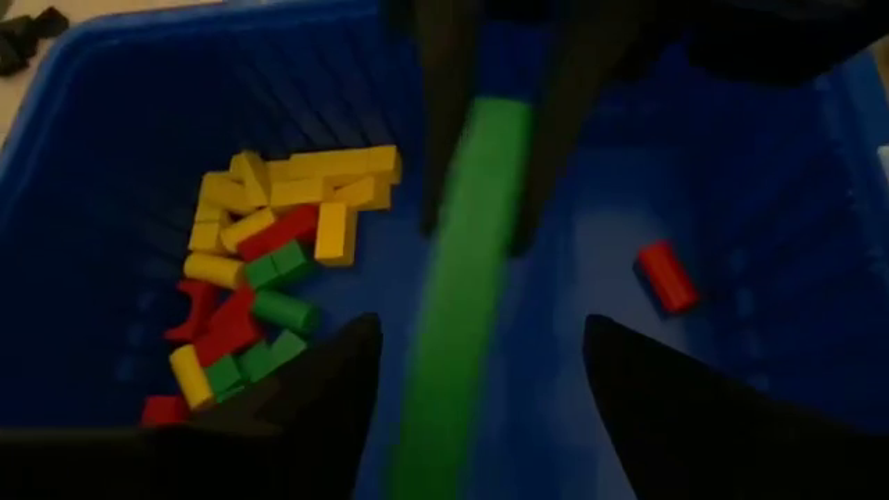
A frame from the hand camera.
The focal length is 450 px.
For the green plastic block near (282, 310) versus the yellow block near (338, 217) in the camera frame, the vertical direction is down.
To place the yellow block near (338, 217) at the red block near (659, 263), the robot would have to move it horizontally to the right in the image.
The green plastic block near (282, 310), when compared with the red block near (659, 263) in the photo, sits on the left.
